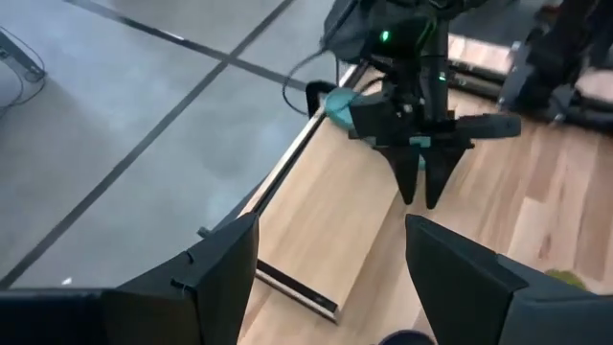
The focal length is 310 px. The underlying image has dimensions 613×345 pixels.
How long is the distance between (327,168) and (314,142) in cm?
6.7

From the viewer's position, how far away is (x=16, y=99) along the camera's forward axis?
7.468ft

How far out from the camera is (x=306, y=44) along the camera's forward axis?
2250 millimetres

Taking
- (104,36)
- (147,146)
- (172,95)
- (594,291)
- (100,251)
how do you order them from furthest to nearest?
(104,36), (172,95), (147,146), (100,251), (594,291)

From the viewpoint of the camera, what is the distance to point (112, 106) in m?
2.122

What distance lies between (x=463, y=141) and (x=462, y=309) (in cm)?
26.1

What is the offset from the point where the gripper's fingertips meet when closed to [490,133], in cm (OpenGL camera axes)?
(14.9, 5.5, -15.9)

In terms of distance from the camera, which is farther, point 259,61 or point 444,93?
point 259,61

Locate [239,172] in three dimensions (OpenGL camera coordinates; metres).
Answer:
(-0.381, 0.013, -1.725)

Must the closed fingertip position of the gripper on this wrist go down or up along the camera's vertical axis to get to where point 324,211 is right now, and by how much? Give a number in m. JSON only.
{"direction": "down", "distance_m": 0.044}

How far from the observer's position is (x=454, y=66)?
736 mm

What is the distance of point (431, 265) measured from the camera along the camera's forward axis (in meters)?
0.086

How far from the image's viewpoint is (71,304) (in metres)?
0.034

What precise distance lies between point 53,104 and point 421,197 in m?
2.652

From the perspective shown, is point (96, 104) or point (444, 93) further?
point (96, 104)

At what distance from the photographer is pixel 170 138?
1910 millimetres

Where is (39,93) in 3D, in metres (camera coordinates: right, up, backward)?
(-2.000, 0.609, -2.284)

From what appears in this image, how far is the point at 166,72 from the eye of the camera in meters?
2.252

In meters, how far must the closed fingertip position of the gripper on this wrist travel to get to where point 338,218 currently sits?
0.433

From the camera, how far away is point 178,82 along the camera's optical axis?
2.179 m

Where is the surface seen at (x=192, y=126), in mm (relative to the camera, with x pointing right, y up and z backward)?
(-732, 310, -1945)

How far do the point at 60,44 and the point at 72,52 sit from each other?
193 mm

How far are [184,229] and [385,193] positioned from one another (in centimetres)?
130.3

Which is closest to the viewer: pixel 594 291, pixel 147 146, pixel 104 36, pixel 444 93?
pixel 444 93

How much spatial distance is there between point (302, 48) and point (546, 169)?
6.363 feet

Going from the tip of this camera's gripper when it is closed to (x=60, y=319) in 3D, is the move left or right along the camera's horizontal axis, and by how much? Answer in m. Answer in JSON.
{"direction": "left", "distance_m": 0.038}

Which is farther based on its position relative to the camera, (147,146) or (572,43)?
(147,146)
